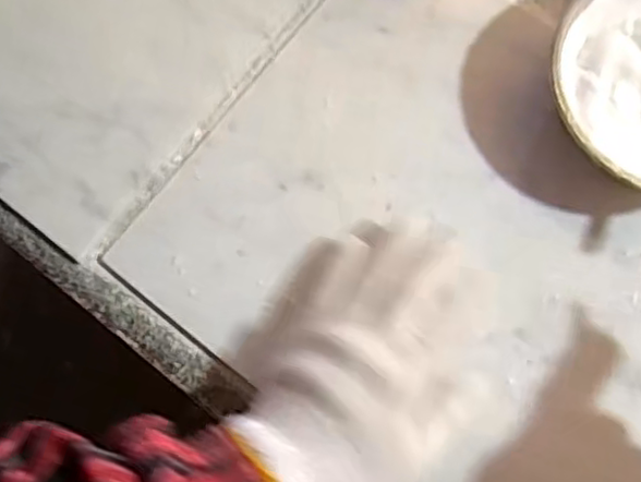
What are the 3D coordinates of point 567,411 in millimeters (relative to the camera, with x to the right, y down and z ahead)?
(138, 97, 430)

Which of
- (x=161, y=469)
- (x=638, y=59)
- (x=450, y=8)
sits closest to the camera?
(x=161, y=469)

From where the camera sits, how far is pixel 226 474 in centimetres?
33.1

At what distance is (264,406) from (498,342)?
146 millimetres

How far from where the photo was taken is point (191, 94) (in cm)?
46.2

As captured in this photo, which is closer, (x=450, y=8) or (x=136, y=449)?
(x=136, y=449)

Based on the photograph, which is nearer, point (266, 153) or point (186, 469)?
point (186, 469)

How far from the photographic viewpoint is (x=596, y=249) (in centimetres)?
45.5

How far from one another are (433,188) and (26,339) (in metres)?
1.003

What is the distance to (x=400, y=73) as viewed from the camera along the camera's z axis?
473mm

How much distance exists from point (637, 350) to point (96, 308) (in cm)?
32.4

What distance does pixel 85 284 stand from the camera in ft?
1.439

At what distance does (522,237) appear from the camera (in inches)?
17.63

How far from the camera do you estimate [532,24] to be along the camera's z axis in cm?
49.4

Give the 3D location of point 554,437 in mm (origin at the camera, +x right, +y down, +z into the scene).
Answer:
(130, 111, 427)

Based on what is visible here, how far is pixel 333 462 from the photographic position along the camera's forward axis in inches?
13.83

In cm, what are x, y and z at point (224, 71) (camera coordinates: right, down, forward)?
(-6.5, -11.2, 46.6)

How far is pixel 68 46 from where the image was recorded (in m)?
0.457

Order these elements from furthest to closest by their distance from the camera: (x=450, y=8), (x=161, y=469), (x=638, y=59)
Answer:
1. (x=450, y=8)
2. (x=638, y=59)
3. (x=161, y=469)

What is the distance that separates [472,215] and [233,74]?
17.6cm

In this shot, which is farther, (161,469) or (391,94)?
(391,94)

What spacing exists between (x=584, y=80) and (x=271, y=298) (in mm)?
222

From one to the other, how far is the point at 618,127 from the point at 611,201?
0.052 meters
